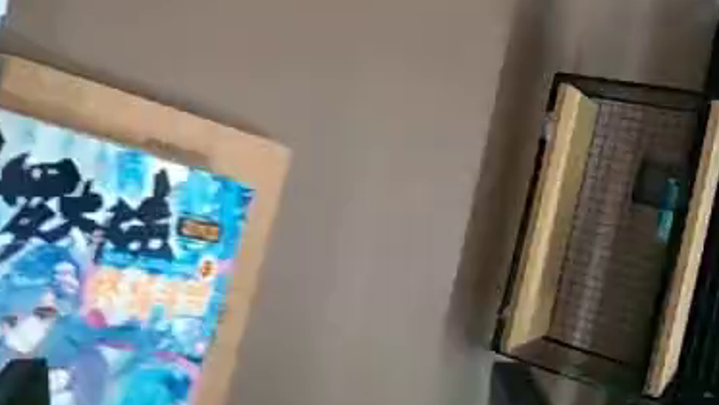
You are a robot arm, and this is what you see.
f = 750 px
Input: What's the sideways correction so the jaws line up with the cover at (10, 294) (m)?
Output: Around 0.085 m left.
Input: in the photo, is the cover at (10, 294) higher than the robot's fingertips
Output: Yes.
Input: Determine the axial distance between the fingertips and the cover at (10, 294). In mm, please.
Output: It's 68 mm.
